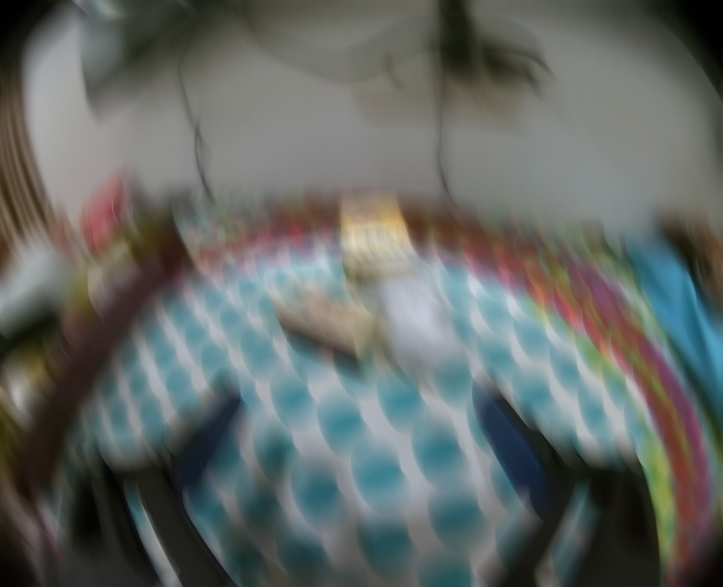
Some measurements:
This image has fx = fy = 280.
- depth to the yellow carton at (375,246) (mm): 201
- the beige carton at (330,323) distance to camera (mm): 153
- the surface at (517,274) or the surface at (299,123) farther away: surface at (299,123)
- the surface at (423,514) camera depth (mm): 99
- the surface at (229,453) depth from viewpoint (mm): 129
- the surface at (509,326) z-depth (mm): 170
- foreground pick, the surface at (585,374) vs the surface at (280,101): surface at (585,374)
